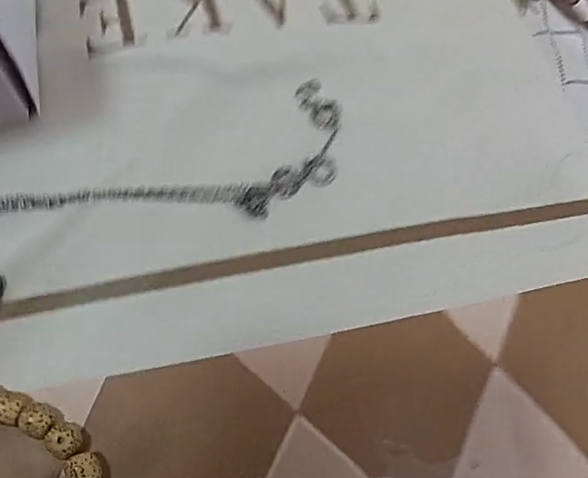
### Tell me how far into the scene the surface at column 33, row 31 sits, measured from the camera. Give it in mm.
153 mm.

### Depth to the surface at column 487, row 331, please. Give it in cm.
That's 15.4 cm.

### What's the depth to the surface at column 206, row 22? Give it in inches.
About 6.6 in.

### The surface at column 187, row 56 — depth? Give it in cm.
It's 16.3 cm away.

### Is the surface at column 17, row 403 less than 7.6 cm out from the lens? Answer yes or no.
no

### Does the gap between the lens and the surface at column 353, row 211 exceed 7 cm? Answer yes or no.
yes

